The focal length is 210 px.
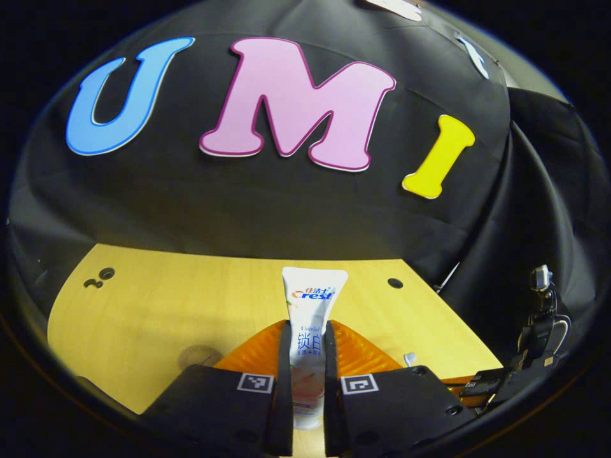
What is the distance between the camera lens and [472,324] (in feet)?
1.789

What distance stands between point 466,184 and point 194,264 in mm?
908

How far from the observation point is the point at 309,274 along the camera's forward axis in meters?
0.140

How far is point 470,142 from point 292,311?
0.733 m

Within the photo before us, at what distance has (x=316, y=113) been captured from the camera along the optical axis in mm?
361

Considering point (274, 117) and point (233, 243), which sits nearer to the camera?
point (274, 117)

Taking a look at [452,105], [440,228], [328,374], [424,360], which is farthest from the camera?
[440,228]

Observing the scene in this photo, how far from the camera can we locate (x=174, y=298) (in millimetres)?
359

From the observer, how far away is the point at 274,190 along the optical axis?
1.496 ft

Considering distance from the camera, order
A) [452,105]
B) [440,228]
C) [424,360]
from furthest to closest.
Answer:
[440,228] > [452,105] > [424,360]

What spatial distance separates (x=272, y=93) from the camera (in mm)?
319

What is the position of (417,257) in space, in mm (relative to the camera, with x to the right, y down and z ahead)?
(427, 121, 691)

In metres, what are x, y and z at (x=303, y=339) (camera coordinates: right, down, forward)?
(-0.002, 0.083, 0.117)

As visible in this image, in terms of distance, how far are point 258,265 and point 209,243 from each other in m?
0.153

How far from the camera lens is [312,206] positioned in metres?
0.499

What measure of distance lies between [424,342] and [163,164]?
77.2 cm

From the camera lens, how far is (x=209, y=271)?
478 millimetres

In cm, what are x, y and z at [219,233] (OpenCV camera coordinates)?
(-22.2, 1.1, 49.6)

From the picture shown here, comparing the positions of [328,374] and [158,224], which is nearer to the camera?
[328,374]

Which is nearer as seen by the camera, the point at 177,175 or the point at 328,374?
the point at 328,374

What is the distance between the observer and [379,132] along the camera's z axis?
16.01 inches

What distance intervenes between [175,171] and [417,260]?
33.49 inches

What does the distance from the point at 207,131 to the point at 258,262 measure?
0.410 m
